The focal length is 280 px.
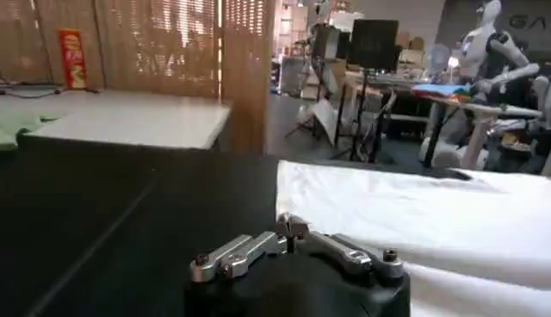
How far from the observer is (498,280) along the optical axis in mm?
294

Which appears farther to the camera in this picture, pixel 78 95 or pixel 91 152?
pixel 78 95

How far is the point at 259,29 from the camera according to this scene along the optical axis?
94.9 centimetres

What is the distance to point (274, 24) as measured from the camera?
2.937 feet

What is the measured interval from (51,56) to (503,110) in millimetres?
2197

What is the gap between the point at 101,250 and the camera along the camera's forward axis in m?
0.296

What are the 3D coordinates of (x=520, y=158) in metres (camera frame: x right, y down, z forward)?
(2.522, -0.007, 2.881)

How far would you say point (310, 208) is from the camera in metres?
0.403

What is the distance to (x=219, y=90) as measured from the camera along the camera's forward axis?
3.874 ft

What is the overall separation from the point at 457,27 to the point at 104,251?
8.373m

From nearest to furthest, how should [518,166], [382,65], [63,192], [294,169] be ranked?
[63,192], [294,169], [382,65], [518,166]

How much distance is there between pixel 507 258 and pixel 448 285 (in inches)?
4.52

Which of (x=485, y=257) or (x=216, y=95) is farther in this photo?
(x=216, y=95)

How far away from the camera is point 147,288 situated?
0.256 metres

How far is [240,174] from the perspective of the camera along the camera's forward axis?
0.492 metres

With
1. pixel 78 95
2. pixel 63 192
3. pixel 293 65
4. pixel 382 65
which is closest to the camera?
pixel 63 192

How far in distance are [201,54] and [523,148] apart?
3321 millimetres

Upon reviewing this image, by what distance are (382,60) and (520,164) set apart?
6.401 feet

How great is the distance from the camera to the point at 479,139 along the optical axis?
1721 millimetres

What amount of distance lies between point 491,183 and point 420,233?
0.864ft

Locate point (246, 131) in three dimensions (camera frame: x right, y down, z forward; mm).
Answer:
(-103, -106, 1101)

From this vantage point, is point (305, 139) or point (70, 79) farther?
point (305, 139)

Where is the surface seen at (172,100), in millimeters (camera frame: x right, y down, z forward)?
(-381, -220, 1073)
